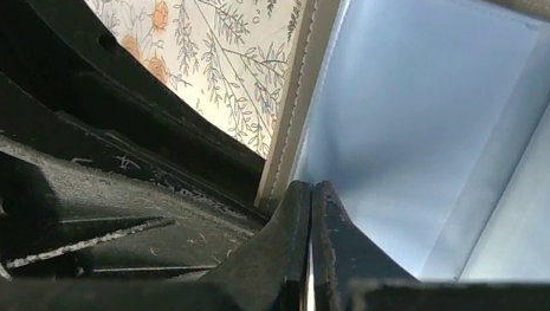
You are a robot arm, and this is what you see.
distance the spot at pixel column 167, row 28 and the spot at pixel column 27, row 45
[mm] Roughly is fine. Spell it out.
one hundred sixty-six millimetres
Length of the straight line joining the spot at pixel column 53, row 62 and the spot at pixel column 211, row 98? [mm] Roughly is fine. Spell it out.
one hundred thirty-two millimetres
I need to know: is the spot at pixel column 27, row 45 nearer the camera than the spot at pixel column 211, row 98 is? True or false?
true
